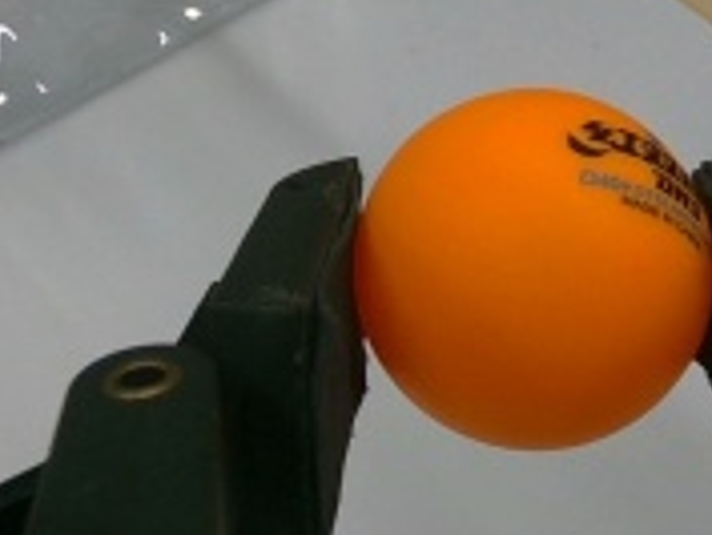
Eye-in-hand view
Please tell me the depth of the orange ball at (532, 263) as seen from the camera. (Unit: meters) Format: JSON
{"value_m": 0.078}
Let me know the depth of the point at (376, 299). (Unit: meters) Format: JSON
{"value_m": 0.088}
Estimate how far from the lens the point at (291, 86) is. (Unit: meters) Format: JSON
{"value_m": 0.327}
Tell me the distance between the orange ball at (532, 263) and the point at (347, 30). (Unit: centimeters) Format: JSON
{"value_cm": 28.1}
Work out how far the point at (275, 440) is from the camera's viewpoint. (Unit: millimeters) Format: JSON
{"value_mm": 76}
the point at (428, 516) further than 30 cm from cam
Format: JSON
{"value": false}
